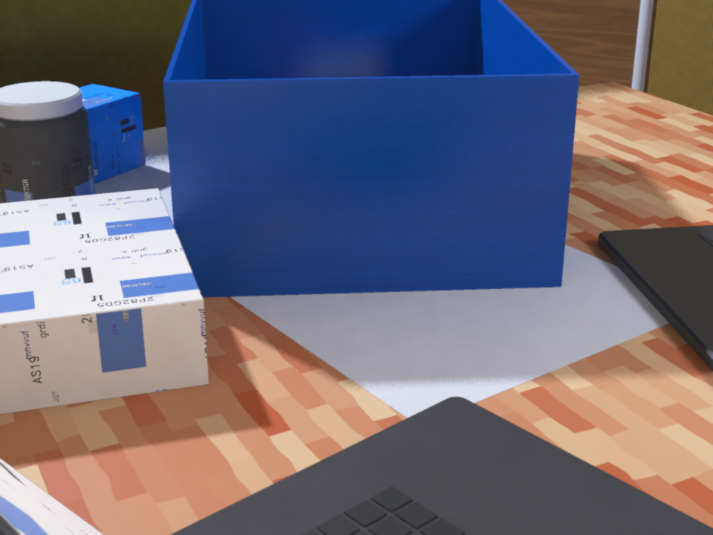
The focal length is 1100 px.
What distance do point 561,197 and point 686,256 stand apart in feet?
0.44

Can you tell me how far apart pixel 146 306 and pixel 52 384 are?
0.255 ft

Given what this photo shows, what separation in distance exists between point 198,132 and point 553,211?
0.901 feet

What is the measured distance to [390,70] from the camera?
1.19 meters

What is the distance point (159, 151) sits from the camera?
1.18 m

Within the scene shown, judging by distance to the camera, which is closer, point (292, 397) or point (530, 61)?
point (292, 397)

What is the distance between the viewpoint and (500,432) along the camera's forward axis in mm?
652

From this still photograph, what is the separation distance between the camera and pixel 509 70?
102.0 centimetres

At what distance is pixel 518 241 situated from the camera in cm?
84.9

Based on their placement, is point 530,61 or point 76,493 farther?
point 530,61

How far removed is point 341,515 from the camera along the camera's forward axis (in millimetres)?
578

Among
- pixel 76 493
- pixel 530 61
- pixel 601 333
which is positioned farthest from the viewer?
pixel 530 61

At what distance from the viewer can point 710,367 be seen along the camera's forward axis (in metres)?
0.74

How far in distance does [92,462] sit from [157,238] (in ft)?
0.66

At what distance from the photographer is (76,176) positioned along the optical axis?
3.150ft

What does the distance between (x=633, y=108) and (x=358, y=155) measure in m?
0.64

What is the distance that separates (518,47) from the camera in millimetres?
979

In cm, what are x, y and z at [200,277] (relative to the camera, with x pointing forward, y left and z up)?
(84.2, 11.9, -0.8)

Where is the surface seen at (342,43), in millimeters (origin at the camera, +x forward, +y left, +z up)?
(1175, 15, 240)

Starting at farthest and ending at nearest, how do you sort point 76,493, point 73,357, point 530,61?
point 530,61, point 73,357, point 76,493

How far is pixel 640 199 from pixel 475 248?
10.80 inches

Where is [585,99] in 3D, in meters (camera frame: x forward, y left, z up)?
(1.377, -0.287, 0.210)
